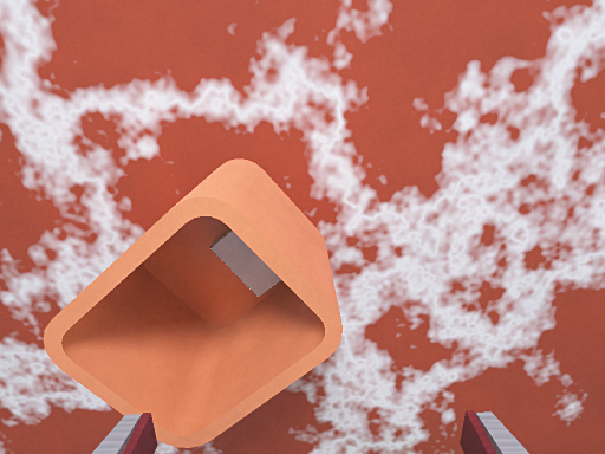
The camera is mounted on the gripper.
* **the bin @ (201, 313) camera depth:** 24 cm
* **the spot at (137, 167) observed depth:** 21 cm
* **point-to-point distance the block @ (244, 263)–the bin @ (201, 313):** 6 cm
* **camera range to the block @ (244, 263):** 21 cm
* **the spot at (464, 44) or the spot at (83, 252) in front:** the spot at (464, 44)
* **the spot at (144, 400) depth:** 17 cm
* **proximity winner the spot at (7, 404) vs the spot at (390, 209):** the spot at (390, 209)
